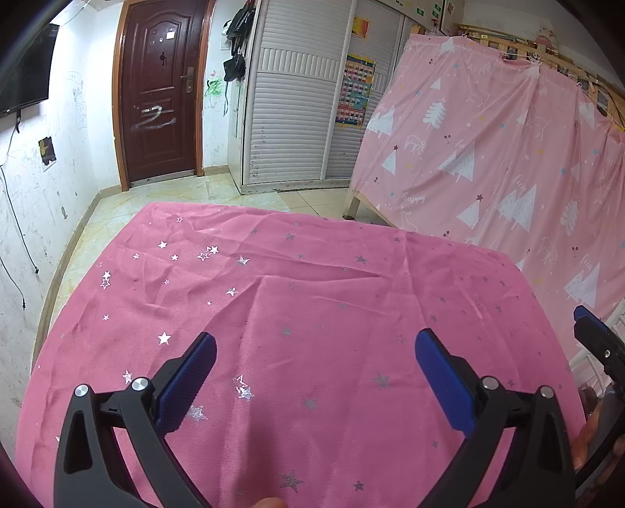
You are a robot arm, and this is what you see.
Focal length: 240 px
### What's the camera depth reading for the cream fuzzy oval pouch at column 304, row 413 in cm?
I don't see the cream fuzzy oval pouch anywhere in the frame.

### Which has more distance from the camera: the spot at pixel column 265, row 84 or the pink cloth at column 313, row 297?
Probably the spot at pixel column 265, row 84.

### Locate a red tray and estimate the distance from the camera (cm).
I'd need a view that shows the red tray, and this one doesn't.

